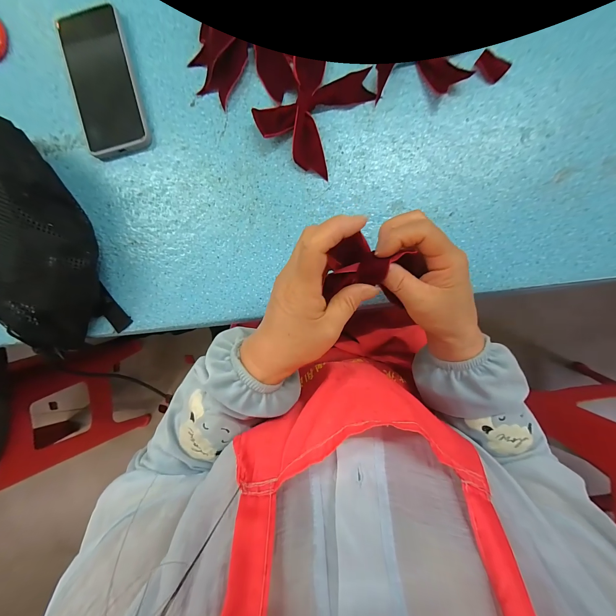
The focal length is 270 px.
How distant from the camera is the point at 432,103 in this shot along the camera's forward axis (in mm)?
306

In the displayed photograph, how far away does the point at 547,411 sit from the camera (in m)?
0.782

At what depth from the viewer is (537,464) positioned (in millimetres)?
259

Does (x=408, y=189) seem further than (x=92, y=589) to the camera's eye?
Yes

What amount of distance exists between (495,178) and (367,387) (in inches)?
10.96

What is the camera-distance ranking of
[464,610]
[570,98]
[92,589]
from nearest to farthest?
[464,610], [92,589], [570,98]

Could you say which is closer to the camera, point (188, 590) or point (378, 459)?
point (188, 590)

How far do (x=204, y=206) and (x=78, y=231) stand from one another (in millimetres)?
133

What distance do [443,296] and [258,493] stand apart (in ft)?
0.656

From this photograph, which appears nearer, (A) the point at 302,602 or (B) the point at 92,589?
(A) the point at 302,602

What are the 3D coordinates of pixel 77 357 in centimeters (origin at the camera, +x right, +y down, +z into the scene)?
(-67.3, 14.4, 77.9)

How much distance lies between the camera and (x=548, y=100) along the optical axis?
0.972 feet

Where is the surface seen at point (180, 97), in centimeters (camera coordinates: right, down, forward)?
(-15.4, -25.4, 32.3)

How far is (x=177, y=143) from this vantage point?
0.325m

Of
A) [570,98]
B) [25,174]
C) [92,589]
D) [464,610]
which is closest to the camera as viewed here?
[464,610]

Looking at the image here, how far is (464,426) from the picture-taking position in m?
0.279

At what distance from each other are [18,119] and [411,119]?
19.02 inches

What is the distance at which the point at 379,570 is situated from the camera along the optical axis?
5.85 inches

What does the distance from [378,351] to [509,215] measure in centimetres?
23.4

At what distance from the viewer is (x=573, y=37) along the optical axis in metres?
0.293

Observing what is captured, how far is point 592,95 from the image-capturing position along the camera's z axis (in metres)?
0.293

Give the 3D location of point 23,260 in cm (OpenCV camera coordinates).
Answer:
(-28.0, -4.7, 26.3)

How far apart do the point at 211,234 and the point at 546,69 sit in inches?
16.60
